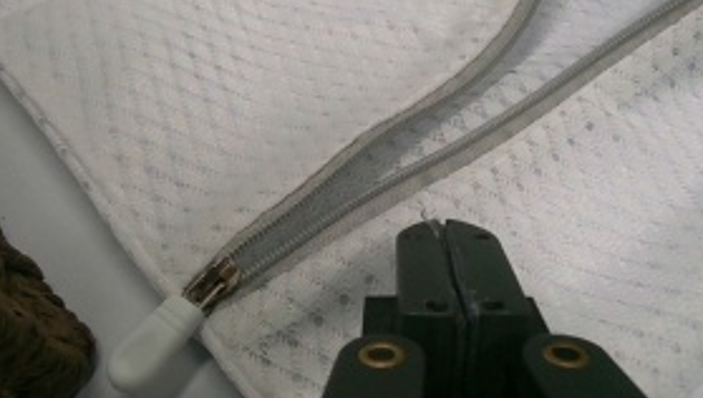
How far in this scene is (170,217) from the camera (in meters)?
0.126

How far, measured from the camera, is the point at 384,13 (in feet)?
0.530

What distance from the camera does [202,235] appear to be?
122 millimetres

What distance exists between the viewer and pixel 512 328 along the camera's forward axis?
2.86 inches

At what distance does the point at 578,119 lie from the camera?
137 mm

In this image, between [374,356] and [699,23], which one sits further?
[699,23]

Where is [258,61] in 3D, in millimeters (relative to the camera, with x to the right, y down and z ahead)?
(-25, -37, 153)

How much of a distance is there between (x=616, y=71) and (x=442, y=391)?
0.352ft

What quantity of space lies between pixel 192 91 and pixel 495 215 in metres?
0.085

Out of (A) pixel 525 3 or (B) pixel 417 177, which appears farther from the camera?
(A) pixel 525 3

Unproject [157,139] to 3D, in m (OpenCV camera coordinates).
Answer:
(-0.047, -0.014, 0.139)

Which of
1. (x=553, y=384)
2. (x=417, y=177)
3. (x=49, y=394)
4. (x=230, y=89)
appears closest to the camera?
(x=553, y=384)

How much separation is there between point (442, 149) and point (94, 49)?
10.1cm

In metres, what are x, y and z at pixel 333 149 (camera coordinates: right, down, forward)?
(-0.004, -0.012, 0.133)

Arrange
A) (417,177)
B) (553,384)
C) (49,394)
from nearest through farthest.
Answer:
(553,384) → (49,394) → (417,177)

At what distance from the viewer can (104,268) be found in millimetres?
121

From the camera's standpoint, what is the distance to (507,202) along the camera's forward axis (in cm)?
11.3

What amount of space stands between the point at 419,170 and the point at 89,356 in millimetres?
76

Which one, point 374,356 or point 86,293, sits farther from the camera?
point 86,293

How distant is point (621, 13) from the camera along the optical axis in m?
0.154

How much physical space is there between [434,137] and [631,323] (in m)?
0.065

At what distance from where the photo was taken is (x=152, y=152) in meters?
0.137

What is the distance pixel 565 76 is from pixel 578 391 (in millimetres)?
104
